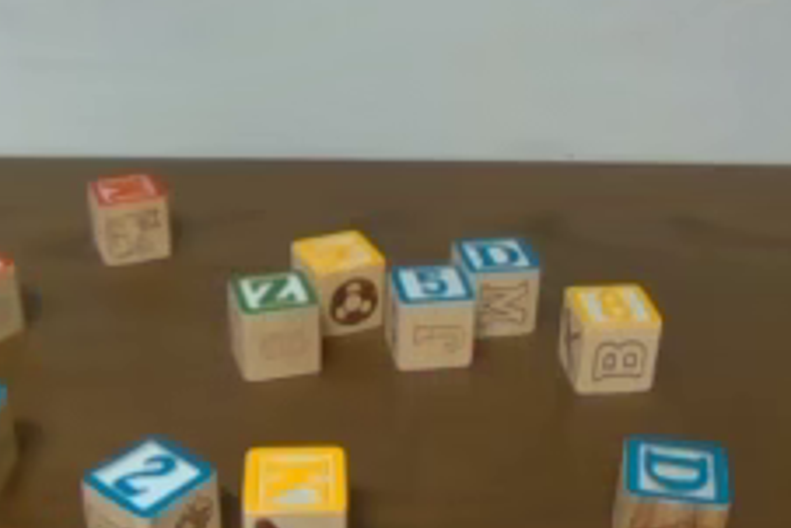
### To put the patterned cube located at column 148, row 491 on the opposite side of the yellow-faced cube located at column 607, row 333 in the camera's view, should it be moved left or right?
A. left B. right
B.

### To make the patterned cube located at column 148, row 491 bump the yellow-faced cube located at column 607, row 333 by a sideways shove, should the shove go leftward or rightward, as the camera sees it?
A. rightward B. leftward
A.

